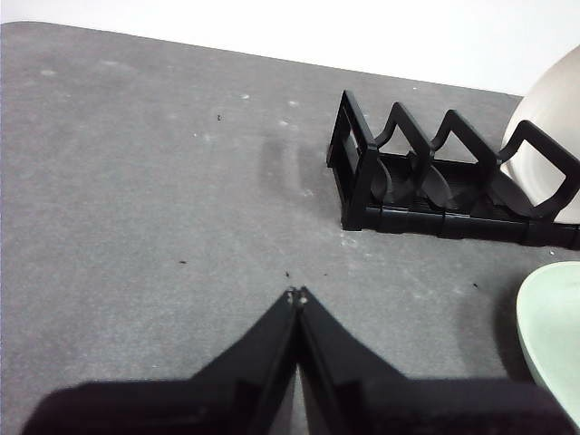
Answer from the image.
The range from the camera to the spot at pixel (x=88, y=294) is 24.9 centimeters.
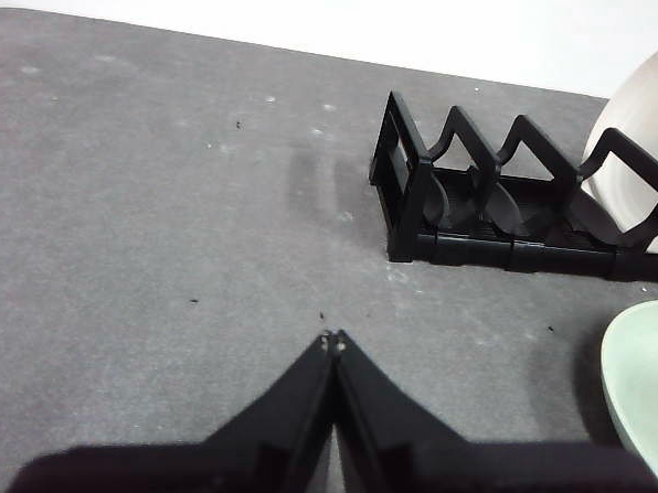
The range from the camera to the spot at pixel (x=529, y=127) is 38.8 centimeters.
